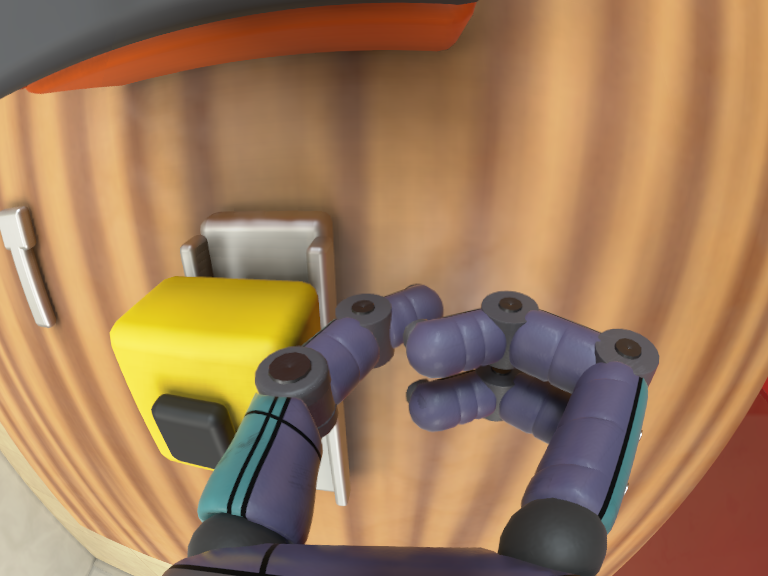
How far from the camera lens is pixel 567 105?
103 millimetres

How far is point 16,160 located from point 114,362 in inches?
4.67

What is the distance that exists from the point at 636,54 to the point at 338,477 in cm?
19.6

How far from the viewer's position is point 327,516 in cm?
21.4

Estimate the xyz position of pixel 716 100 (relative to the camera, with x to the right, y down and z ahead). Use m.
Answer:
(0.118, -0.067, 0.092)

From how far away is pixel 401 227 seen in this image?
5.01 inches

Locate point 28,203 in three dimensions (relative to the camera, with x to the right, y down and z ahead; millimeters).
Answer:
(-176, -42, 134)

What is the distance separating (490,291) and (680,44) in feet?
0.38

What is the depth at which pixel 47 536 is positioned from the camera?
2.42 metres

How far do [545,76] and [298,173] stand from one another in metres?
0.08

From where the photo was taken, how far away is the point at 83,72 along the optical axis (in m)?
0.07

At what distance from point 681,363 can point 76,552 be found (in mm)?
5436

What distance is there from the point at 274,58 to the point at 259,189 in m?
0.04

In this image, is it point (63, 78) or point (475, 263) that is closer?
point (63, 78)

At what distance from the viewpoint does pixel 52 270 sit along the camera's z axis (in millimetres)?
150

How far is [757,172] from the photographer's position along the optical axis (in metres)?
0.10

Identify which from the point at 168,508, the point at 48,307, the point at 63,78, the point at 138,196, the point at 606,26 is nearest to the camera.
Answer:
the point at 63,78

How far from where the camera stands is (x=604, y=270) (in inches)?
4.99

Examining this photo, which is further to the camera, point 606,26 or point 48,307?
point 48,307

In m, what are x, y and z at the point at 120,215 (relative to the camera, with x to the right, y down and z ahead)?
(-0.108, -0.030, 0.133)

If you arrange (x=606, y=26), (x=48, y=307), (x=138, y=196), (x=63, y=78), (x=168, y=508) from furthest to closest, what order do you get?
1. (x=168, y=508)
2. (x=48, y=307)
3. (x=138, y=196)
4. (x=606, y=26)
5. (x=63, y=78)

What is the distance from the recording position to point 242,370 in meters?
0.08

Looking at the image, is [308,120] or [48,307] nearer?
[308,120]
